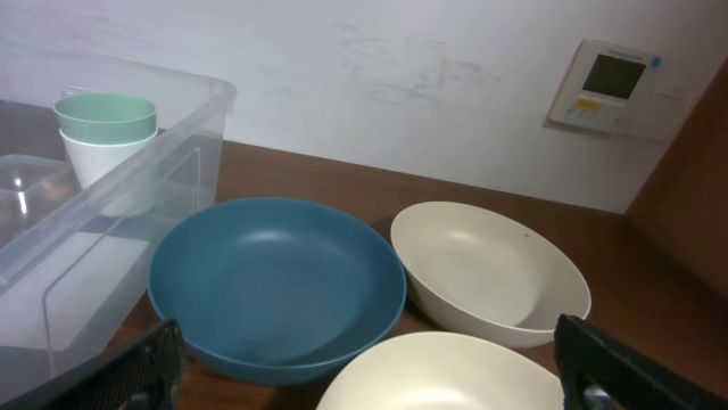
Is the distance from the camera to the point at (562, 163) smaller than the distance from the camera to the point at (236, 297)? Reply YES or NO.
NO.
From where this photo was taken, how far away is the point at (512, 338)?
294 mm.
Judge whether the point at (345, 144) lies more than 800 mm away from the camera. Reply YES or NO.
NO.
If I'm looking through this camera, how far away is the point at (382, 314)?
296 mm.
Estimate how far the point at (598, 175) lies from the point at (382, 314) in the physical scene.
568 mm.
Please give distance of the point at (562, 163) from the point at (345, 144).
384 mm.
